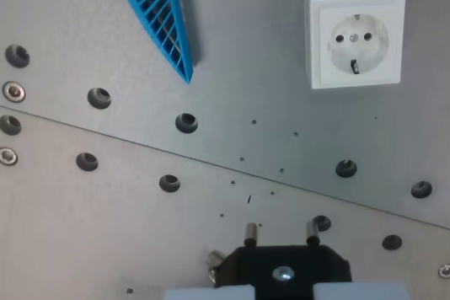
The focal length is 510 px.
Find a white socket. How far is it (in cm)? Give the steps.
Location: (355, 18)
Endpoints: (306, 35), (402, 30)
Size in pixels = sqrt((402 - 306)^2 + (35 - 30)^2) = 96 px
Physical size: about 6.2 cm
Depth = focal length * physical size / size in pixels = 510 * 6.2 / 96 = 32.9 cm
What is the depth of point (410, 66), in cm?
39.5
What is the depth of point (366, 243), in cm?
47.7
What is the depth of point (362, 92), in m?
0.405
